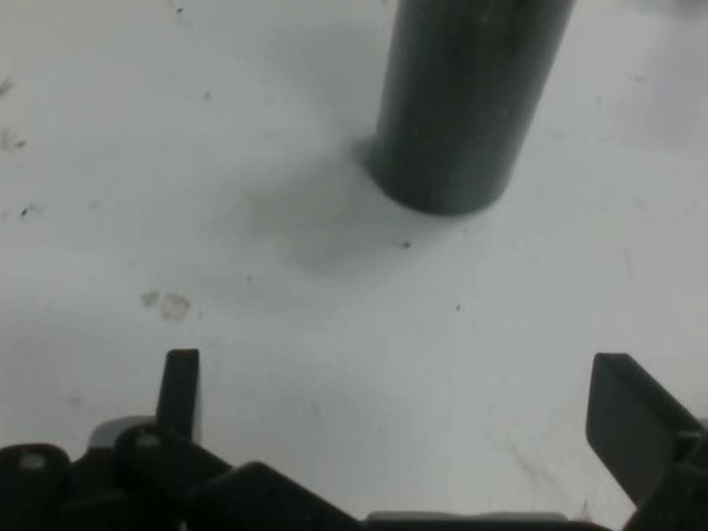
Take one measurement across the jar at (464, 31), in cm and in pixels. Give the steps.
Actual size ~ 6.0 cm
Endpoints: (396, 20), (558, 47)
Size in pixels = sqrt((558 - 396)**2 + (47 - 20)**2) = 164 px
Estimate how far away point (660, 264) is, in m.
0.38
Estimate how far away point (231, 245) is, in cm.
38.1
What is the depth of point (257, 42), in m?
0.47
